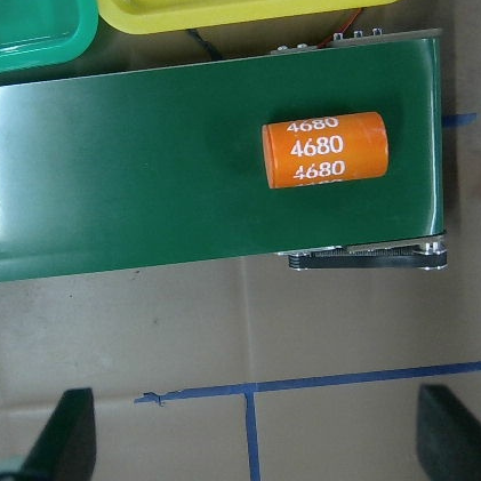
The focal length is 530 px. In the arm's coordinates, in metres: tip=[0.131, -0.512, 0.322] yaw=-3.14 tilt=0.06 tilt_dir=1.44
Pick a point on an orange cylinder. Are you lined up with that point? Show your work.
Orange cylinder: at (334, 149)
Going straight down, the gripper lands at: (233, 232)
Gap right in the image ≈ 0.069 m
Gap up in the image ≈ 0.065 m
Image right, in the arm's axes = (cos(yaw), sin(yaw)) = (cos(-3.14), sin(-3.14)) = (-1.000, -0.002)
Image up, in the arm's axes = (-sin(yaw), cos(yaw)) = (0.002, -1.000)
Move = gap right × image right + gap up × image up = 0.069 × (-1.000, -0.002) + 0.065 × (0.002, -1.000) = (-0.069, -0.065) m
New position = tip + move = (0.131, -0.512) + (-0.069, -0.065) = (0.062, -0.577) m
Distance to move = √((-0.069)² + (-0.065)²) = 0.095 m
Lined up (within 0.02 m)? 0.095 ≥ 0.02, so no
